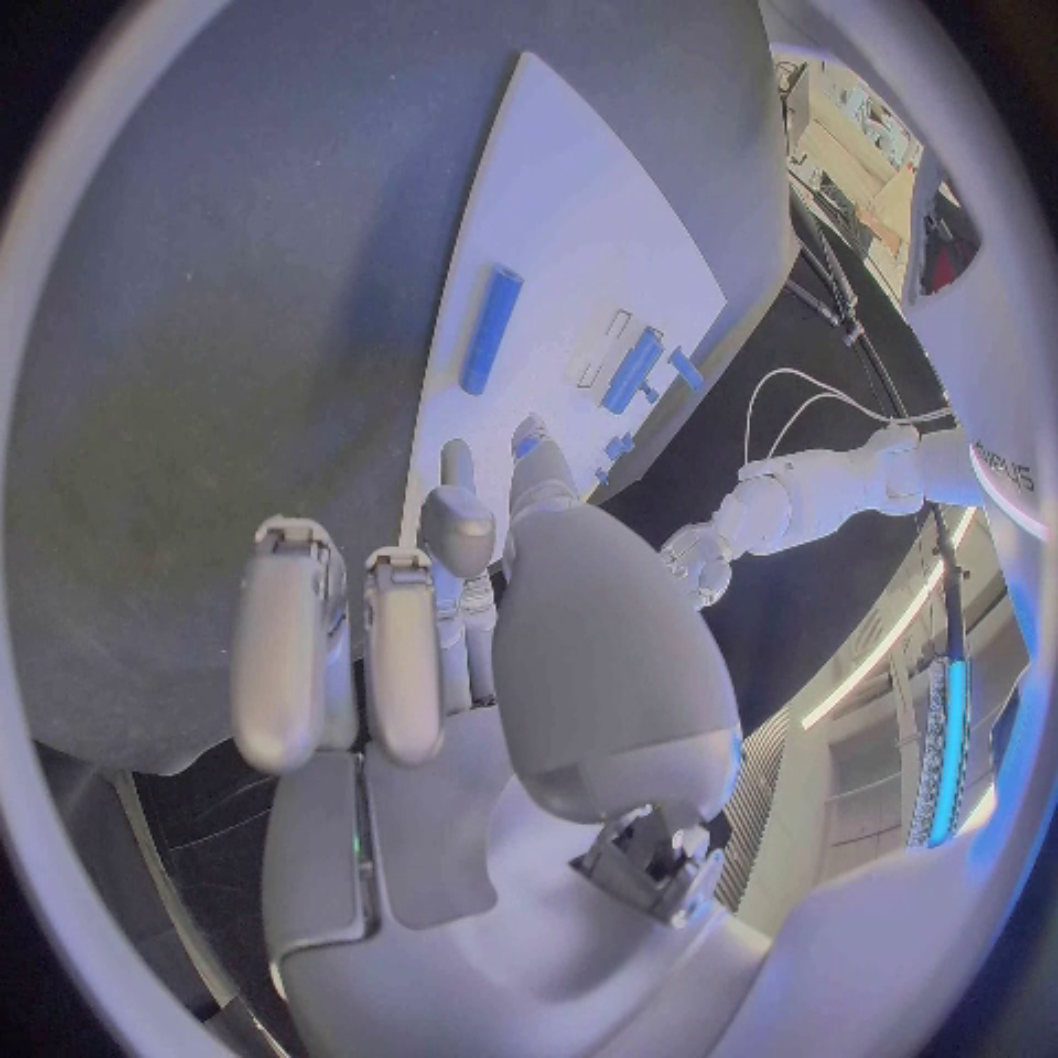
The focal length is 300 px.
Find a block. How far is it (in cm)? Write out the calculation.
Position in the image: (633, 366)
Edges: (608, 409), (657, 333)
Apparent size = √((657 - 608)² + (409 - 333)²) = 90 px
Real size ≈ 6.4 cm
Depth = focal length × real size / apparent size = 300 × 6.4 / 90 = 21.3 cm
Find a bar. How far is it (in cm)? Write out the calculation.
Position in the image: (492, 329)
Edges: (465, 389), (509, 272)
Apparent size = √((509 - 465)² + (389 - 272)²) = 125 px
Real size ≈ 4.9 cm
Depth = focal length × real size / apparent size = 300 × 4.9 / 125 = 11.8 cm
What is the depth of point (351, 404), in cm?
11.8
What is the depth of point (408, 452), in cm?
16.8
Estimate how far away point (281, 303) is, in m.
0.068
